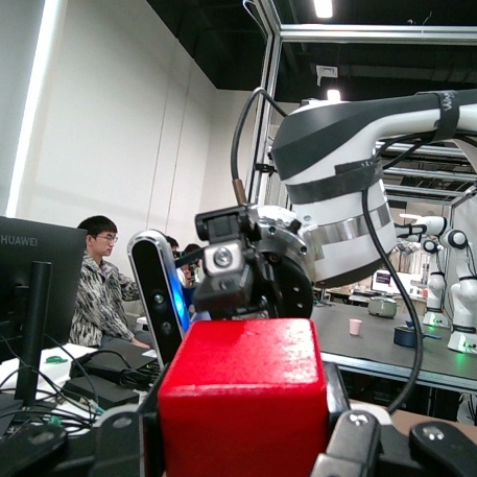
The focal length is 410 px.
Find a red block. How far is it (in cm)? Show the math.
Pixel: (243, 409)
Edges: (159, 397), (326, 397)
Apparent size = 326 - 159 = 167 px
Physical size ≈ 4.7 cm
Distance = focal length · physical size / apparent size = 410 · 4.7 / 167 = 11.5 cm
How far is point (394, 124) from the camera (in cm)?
39.5
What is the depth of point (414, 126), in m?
0.398
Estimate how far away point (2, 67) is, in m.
2.601
